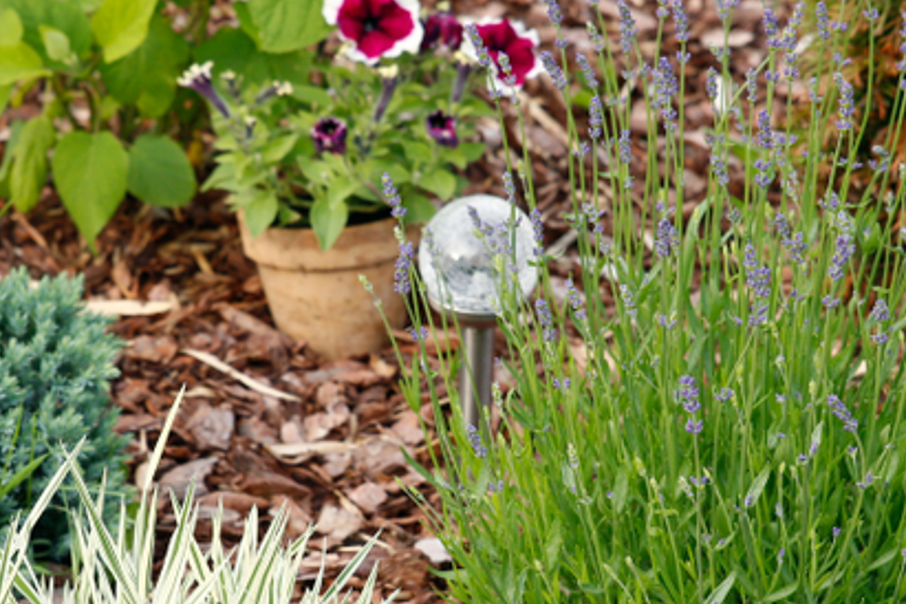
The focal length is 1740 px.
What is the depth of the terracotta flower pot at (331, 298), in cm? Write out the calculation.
Endpoints: (244, 250), (398, 250)
True size ≈ 32.7 cm
Size in pixels = 398 − 244 = 154 px
Depth = focal length × true size / size in pixels = 1740 × 32.7 / 154 = 369.5 cm
